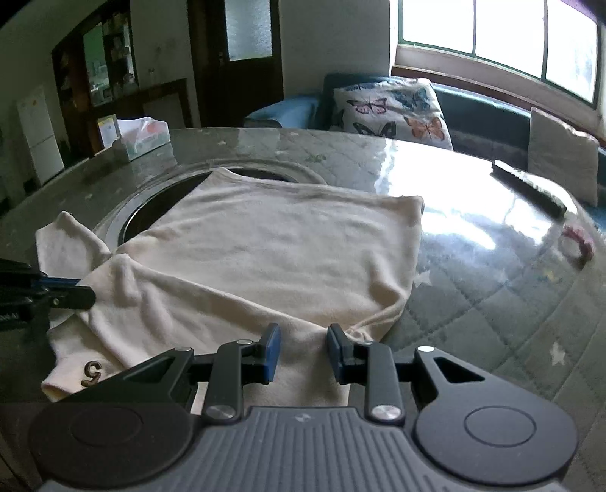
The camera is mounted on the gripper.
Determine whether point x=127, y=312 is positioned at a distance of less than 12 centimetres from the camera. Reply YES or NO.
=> NO
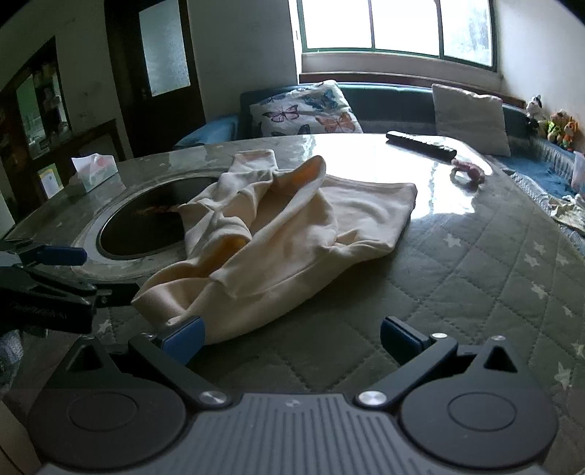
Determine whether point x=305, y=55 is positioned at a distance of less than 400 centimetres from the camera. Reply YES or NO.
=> YES
